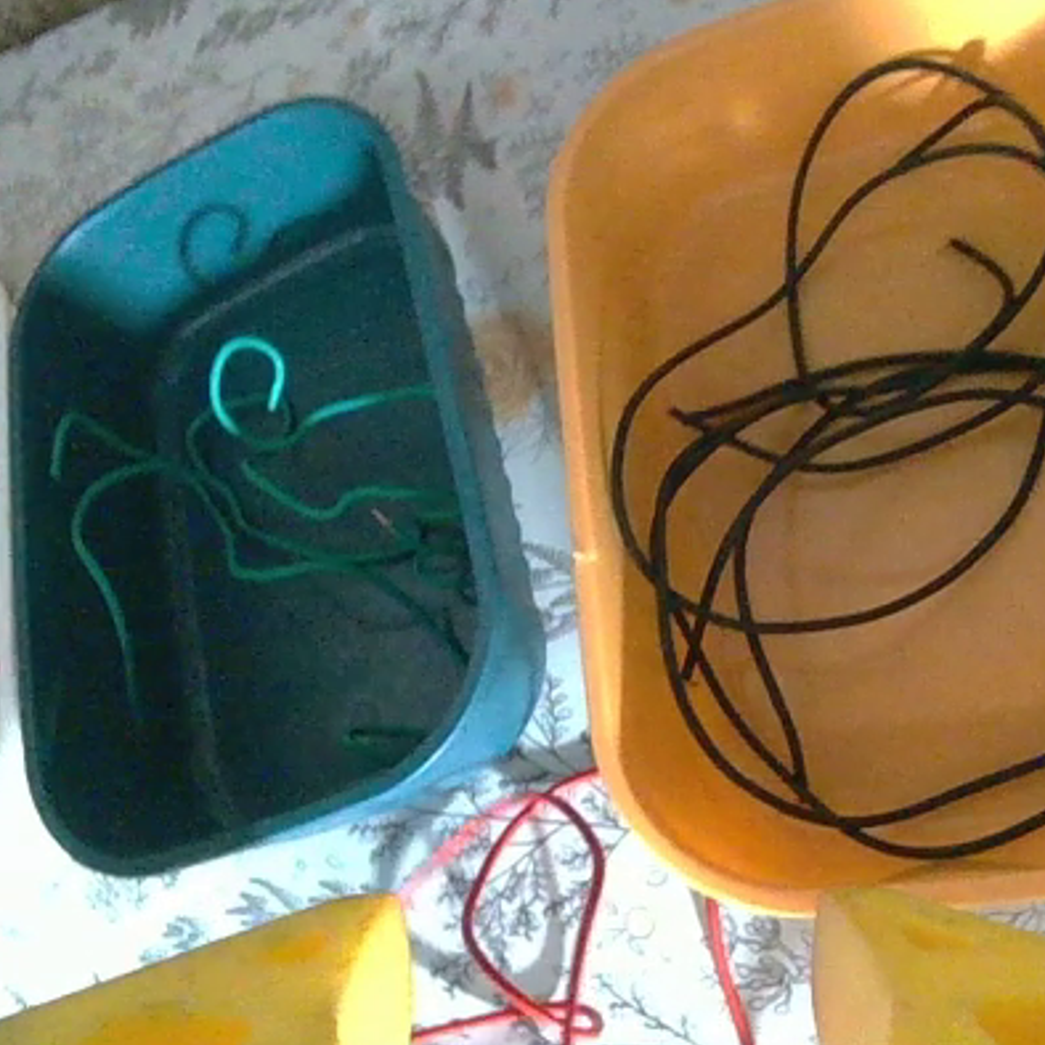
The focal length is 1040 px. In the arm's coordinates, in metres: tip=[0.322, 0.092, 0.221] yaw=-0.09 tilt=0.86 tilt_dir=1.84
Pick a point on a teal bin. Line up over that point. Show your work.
Teal bin: pixel (282, 635)
Spot straight below the gripper: (896, 926)
Error right in the picture ≈ -0.201 m
Error up in the picture ≈ 0.101 m
Picture right, in the arm's axes = (cos(yaw), sin(yaw)) = (cos(-0.09), sin(-0.09)) = (0.996, -0.090)
Picture up, in the arm's axes = (-sin(yaw), cos(yaw)) = (0.090, 0.996)
Move = error right · picture right + error up · picture up = -0.201 · (0.996, -0.090) + 0.101 · (0.090, 0.996) = (-0.191, 0.119) m
Goal = tip + move = (0.322, 0.092) + (-0.191, 0.119) = (0.131, 0.211) m
Length of the move = √((-0.191)² + 0.119²) = 0.225 m
Lined up already (within 0.02 m)? 0.225 ≥ 0.02, so no
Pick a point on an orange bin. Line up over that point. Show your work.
Orange bin: pixel (672, 179)
Spot straight below the gripper: (896, 926)
Error right in the picture ≈ -0.041 m
Error up in the picture ≈ 0.228 m
Picture right, in the arm's axes = (cos(yaw), sin(yaw)) = (cos(-0.09), sin(-0.09)) = (0.996, -0.090)
Picture up, in the arm's axes = (-sin(yaw), cos(yaw)) = (0.090, 0.996)
Move = error right · picture right + error up · picture up = -0.041 · (0.996, -0.090) + 0.228 · (0.090, 0.996) = (-0.020, 0.231) m
Goal = tip + move = (0.322, 0.092) + (-0.020, 0.231) = (0.302, 0.323) m
Length of the move = √((-0.020)² + 0.231²) = 0.232 m
Lined up already (within 0.02 m)? 0.232 ≥ 0.02, so no
